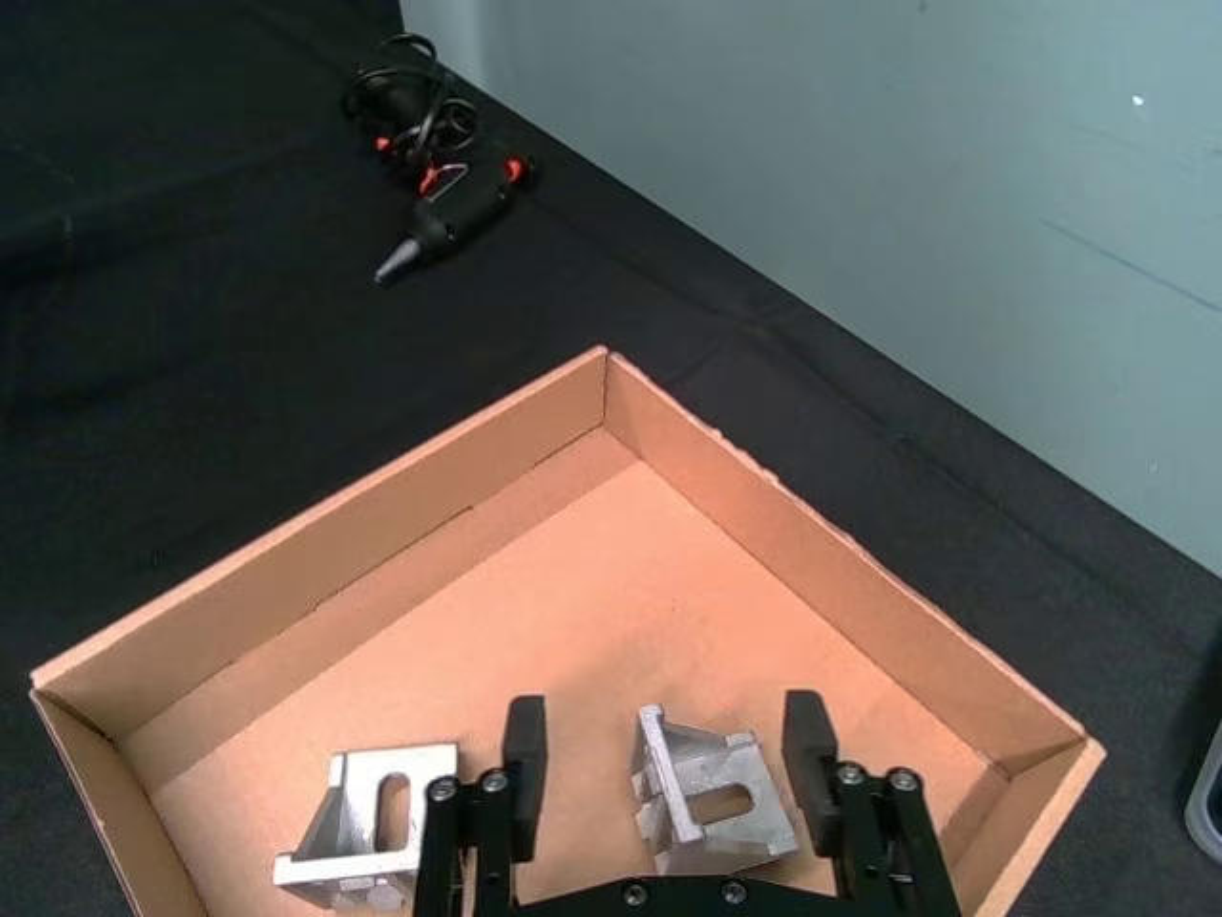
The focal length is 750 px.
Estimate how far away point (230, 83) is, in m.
0.466
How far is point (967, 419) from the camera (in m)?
0.323
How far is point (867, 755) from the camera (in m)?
0.230
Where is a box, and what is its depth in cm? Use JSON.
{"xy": [579, 549], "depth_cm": 26.9}
